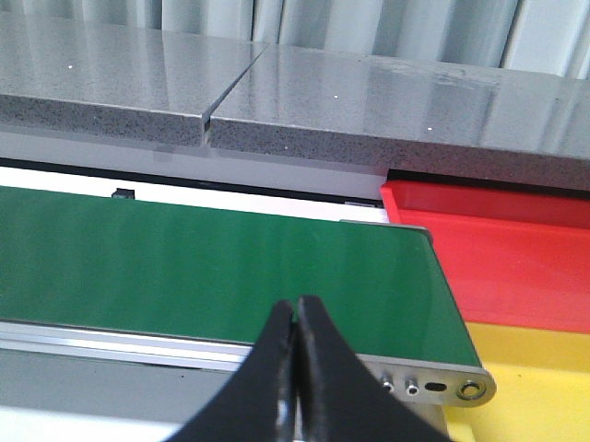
Point (95, 136) has a depth from the camera of 0.531 metres.
Point (552, 244) has a depth from the camera of 0.504 metres.
Point (349, 154) has a depth from the camera of 0.512 metres.
Point (487, 138) has a depth from the camera of 0.523 metres.
Point (45, 331) has a depth from the camera of 0.243 metres.
Point (371, 385) has a depth from the camera of 0.075 metres.
